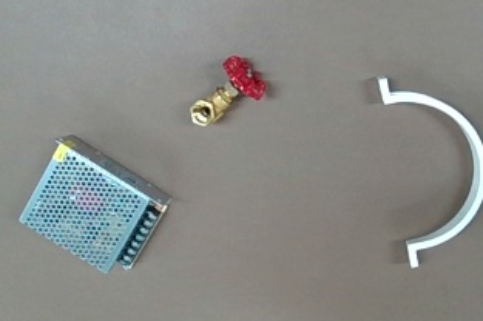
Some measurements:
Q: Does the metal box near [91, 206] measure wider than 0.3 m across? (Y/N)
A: N
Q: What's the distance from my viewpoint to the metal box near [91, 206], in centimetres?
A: 62.5
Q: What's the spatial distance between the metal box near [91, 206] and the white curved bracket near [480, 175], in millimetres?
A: 399
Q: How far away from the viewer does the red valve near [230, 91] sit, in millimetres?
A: 598
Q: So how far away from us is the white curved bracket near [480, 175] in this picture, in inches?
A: 23.4
